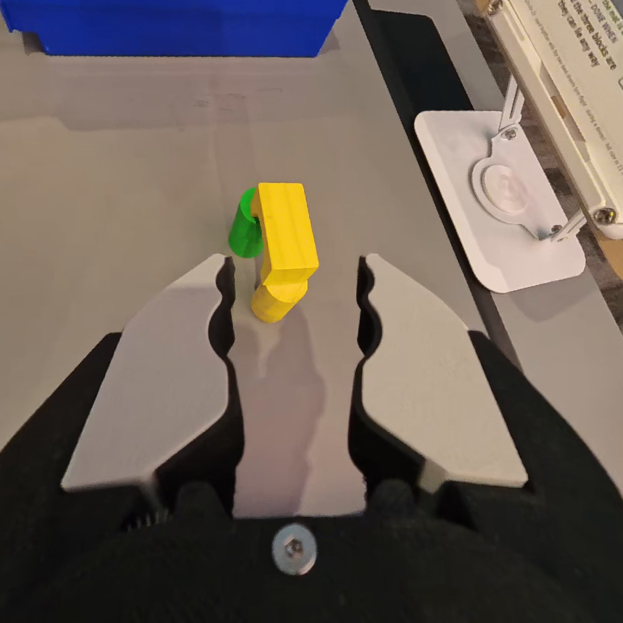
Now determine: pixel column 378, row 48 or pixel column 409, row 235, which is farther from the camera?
pixel column 378, row 48
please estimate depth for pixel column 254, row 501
~276 mm
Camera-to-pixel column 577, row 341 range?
~417 mm
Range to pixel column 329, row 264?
~345 mm
